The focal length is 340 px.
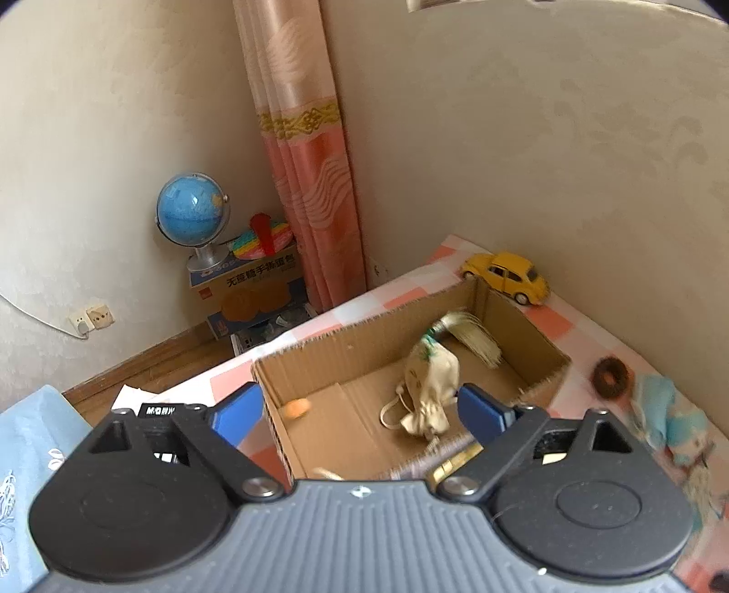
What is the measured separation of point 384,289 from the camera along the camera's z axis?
433 millimetres

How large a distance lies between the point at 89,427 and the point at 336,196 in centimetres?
82.5

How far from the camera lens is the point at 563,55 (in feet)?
0.73

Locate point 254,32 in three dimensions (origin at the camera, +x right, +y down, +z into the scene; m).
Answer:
(-0.222, -0.570, 0.506)

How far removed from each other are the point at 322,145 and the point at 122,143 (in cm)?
64.8

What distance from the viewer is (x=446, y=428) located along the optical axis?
0.832 ft

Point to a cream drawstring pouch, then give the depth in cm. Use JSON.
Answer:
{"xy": [428, 388], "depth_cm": 25.7}

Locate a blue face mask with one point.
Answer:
(660, 411)

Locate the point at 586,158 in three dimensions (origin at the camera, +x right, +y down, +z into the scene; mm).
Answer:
(231, -152, 268)

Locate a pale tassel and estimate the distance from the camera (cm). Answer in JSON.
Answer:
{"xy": [473, 338], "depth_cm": 32.0}

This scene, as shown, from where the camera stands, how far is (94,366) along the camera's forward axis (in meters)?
1.01

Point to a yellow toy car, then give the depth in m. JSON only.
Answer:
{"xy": [505, 276], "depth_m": 0.379}

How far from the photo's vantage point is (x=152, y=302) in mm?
1040

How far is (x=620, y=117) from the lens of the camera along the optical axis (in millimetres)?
209

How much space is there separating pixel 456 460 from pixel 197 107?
1.08 meters

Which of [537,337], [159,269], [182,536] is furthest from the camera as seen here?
[159,269]

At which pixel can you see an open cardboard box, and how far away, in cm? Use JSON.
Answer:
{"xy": [523, 319], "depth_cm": 27.2}

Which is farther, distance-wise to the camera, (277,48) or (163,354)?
(163,354)

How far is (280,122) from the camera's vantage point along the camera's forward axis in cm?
62.1

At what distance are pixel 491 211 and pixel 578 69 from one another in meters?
0.24

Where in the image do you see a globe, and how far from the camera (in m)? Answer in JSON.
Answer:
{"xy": [192, 215], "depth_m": 0.797}

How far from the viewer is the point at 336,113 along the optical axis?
66.0 cm

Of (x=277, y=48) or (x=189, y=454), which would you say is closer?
(x=189, y=454)
